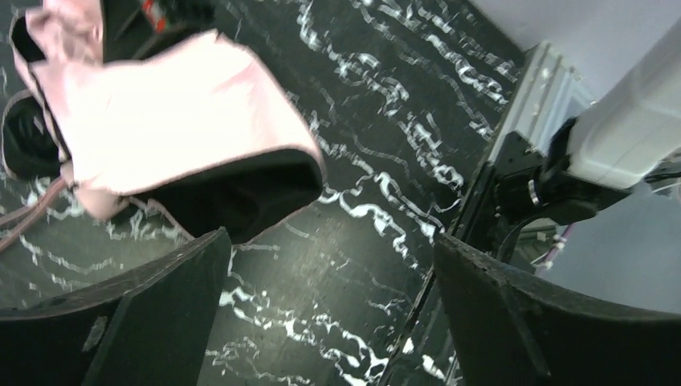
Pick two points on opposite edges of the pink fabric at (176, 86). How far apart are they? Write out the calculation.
True size: about 13.1 cm
Opposite edges: (54, 114), (264, 66)
Apparent size = sqrt((264 - 54)^2 + (114 - 66)^2) = 215 px
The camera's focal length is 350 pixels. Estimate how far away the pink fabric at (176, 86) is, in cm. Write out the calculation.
Distance from the camera = focal length * true size / apparent size = 350 * 13.1 / 215 = 21.3 cm
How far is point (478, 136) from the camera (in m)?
0.46
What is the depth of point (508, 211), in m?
0.43
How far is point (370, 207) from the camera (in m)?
0.38
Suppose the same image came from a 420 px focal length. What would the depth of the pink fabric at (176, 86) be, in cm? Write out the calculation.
Distance from the camera = focal length * true size / apparent size = 420 * 13.1 / 215 = 25.6 cm
